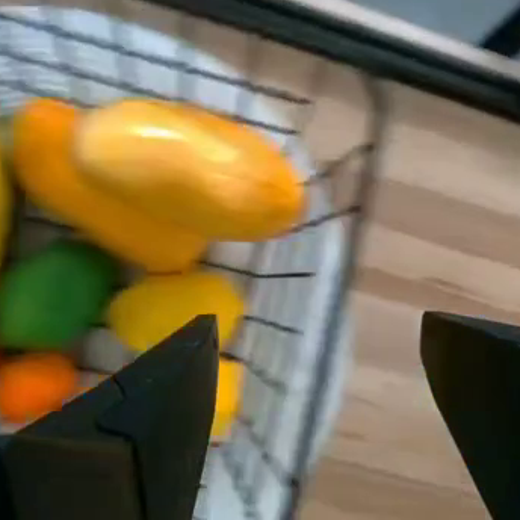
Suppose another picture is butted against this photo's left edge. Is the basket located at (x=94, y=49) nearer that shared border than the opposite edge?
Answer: yes
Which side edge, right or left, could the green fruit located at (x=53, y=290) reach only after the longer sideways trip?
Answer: right
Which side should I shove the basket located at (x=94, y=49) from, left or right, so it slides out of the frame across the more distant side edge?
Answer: left
